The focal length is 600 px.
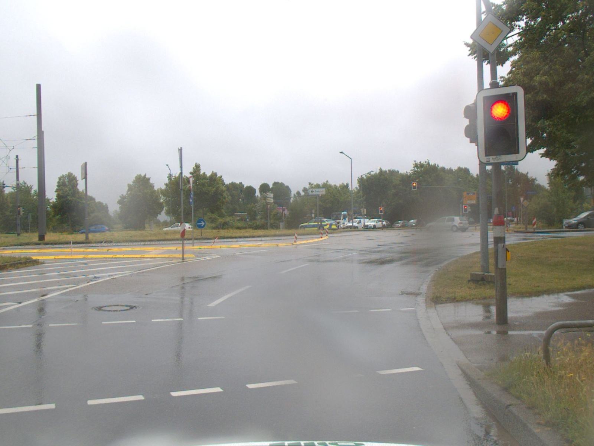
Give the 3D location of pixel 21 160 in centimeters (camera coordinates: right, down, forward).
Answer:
(-3059, -659, 6589)

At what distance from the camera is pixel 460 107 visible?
28.5 ft

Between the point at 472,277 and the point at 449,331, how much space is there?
4704mm

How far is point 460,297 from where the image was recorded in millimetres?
11000

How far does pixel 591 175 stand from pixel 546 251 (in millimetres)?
3605

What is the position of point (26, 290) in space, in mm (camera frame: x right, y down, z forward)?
(-5567, 1333, 12257)

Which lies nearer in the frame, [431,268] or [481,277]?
[481,277]

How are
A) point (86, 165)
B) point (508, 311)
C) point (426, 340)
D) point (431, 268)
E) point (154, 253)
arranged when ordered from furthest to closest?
point (86, 165) > point (154, 253) > point (431, 268) > point (508, 311) > point (426, 340)

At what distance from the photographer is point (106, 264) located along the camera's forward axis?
18.3 metres

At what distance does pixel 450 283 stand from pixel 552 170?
51.2 ft

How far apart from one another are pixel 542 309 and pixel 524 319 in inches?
37.6

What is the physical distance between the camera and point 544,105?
1637 cm

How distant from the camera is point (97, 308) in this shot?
9.86 metres

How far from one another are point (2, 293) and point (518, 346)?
947cm

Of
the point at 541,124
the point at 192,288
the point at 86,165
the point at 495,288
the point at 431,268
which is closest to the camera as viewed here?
the point at 495,288

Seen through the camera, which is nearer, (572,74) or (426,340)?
(426,340)

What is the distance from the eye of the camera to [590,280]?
512 inches

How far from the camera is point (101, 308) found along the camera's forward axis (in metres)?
9.83

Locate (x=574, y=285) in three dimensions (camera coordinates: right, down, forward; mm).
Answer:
(5592, 1202, 12184)

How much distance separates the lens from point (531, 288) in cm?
1173

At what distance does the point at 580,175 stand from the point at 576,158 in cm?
130

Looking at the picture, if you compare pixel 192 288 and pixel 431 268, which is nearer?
pixel 431 268

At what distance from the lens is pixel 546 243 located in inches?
1053
